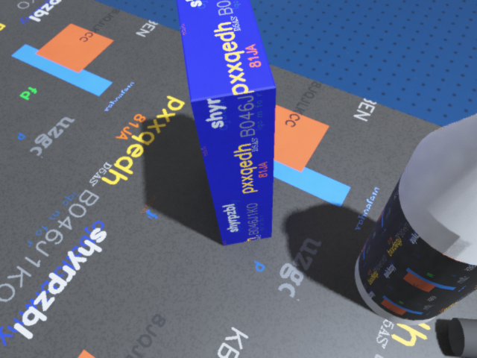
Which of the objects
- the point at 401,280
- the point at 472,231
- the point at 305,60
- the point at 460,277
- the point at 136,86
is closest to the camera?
the point at 472,231

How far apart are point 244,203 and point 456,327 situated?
0.166m

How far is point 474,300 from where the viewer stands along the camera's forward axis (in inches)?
11.68

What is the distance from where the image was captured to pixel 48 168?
38.3cm

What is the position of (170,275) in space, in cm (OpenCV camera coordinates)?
(-5.4, 7.7, 32.0)

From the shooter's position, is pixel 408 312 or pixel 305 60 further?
pixel 305 60

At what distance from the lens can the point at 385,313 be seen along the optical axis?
0.285m

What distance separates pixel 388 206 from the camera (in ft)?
0.749

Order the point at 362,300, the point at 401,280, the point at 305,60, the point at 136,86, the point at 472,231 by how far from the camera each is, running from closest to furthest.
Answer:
the point at 472,231 < the point at 401,280 < the point at 362,300 < the point at 136,86 < the point at 305,60

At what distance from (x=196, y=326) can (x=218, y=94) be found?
0.187 metres

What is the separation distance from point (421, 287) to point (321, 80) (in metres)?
1.204

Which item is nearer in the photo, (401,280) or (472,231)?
(472,231)

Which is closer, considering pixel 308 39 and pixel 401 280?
pixel 401 280

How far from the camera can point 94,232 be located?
344mm

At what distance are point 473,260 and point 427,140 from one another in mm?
59

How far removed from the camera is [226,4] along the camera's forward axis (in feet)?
0.730

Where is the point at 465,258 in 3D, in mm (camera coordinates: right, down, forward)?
(104, 36, 185)

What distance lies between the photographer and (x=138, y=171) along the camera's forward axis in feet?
1.232

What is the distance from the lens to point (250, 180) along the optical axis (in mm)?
253

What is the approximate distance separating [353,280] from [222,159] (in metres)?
0.155

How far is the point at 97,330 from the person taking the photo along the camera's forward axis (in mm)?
301

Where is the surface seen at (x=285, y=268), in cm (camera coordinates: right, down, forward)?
(3.7, 7.0, 31.8)

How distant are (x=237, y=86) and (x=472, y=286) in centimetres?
16.2
